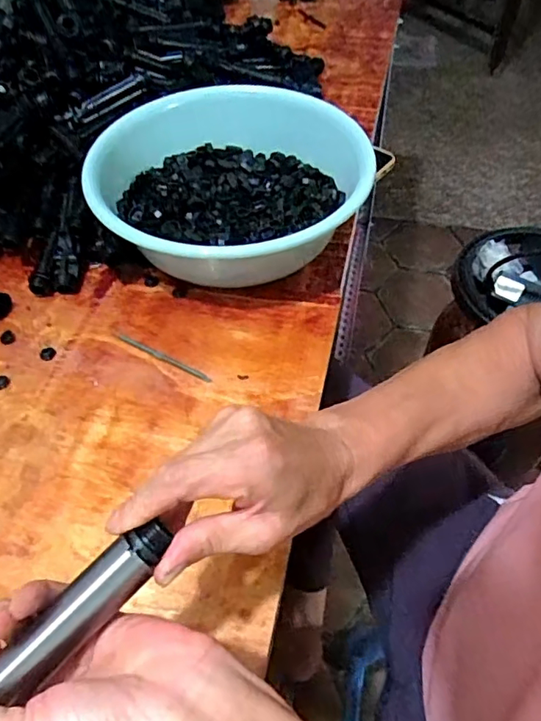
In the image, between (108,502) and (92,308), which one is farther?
(92,308)

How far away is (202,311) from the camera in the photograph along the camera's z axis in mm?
562

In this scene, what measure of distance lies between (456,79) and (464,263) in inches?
65.59

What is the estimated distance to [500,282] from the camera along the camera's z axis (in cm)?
61.8

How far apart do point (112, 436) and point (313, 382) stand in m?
0.187

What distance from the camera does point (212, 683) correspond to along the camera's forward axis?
0.237m

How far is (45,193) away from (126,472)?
35.9 centimetres

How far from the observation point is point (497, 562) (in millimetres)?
351

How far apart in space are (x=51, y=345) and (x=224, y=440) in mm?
329

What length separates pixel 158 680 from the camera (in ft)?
0.769

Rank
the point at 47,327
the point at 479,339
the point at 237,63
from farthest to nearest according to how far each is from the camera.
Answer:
1. the point at 237,63
2. the point at 47,327
3. the point at 479,339

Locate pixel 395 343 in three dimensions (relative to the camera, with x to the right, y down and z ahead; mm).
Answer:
(317, -44, 1352)

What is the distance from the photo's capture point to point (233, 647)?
369 millimetres

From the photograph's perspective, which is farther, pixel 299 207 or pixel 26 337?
pixel 299 207

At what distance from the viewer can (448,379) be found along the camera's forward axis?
0.380 m

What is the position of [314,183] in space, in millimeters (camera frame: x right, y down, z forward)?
(52, -209, 630)

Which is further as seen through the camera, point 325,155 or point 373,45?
point 373,45

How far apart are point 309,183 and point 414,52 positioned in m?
1.739

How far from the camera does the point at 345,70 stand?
86.7 centimetres

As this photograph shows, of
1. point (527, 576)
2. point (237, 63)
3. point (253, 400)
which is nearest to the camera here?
point (527, 576)

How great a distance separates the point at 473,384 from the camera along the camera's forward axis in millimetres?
379

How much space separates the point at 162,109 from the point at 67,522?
47.6cm

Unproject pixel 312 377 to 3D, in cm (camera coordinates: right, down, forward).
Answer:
(3.9, 1.6, 50.6)
